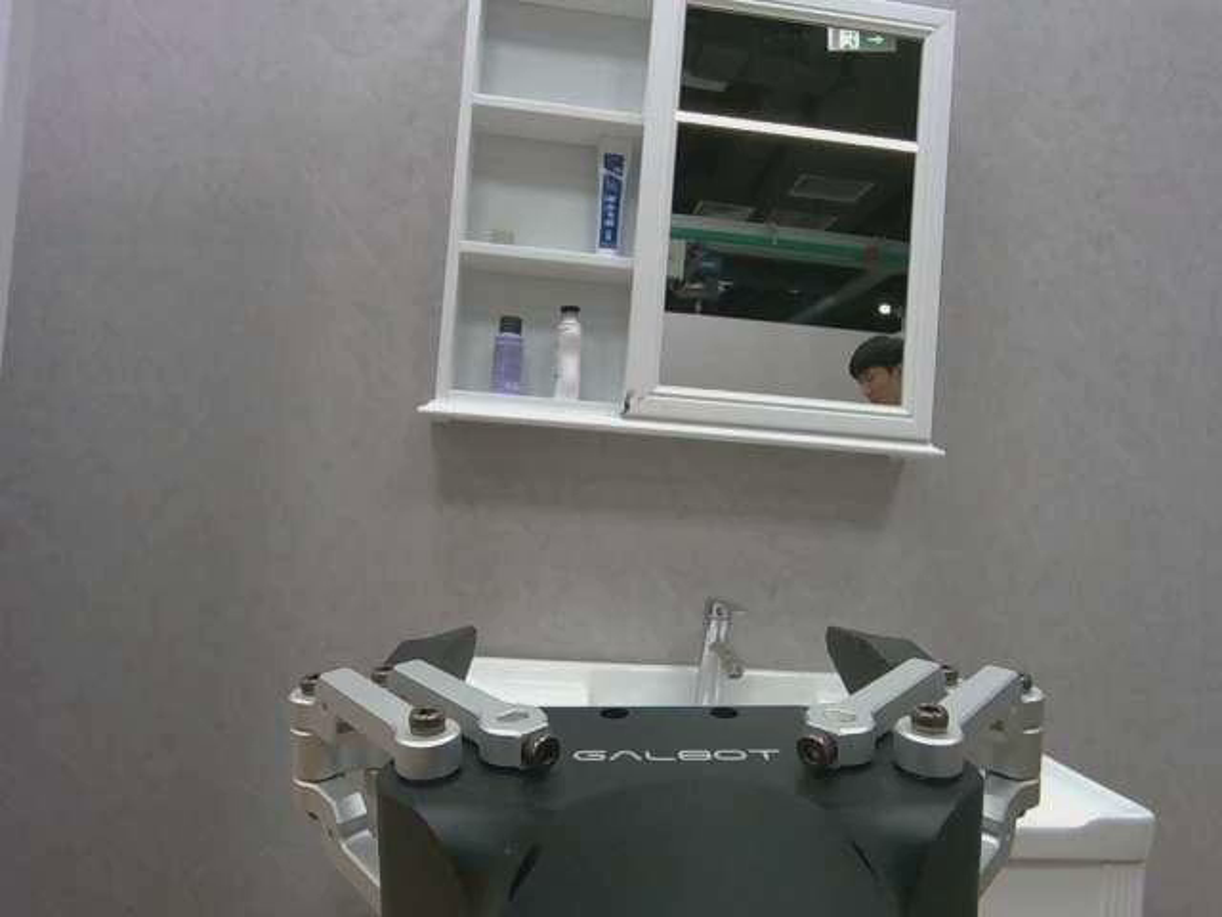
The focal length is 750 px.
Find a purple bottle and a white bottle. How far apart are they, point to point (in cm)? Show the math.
Purple bottle: pixel (505, 354), depth: about 112.0 cm
White bottle: pixel (566, 350), depth: about 114.2 cm
Offset across the image: about 9.0 cm
Depth offset = 114.2 - 112.0 = 2.2 cm
Distance = sqrt(offset across the image^2 + depth offset^2) = sqrt(9.0^2 + 2.2^2) = 9.3 cm
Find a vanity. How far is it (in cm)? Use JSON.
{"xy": [640, 684], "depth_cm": 119.0}
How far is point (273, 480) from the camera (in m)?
1.167
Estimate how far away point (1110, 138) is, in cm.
131.6
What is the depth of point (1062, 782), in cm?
91.5
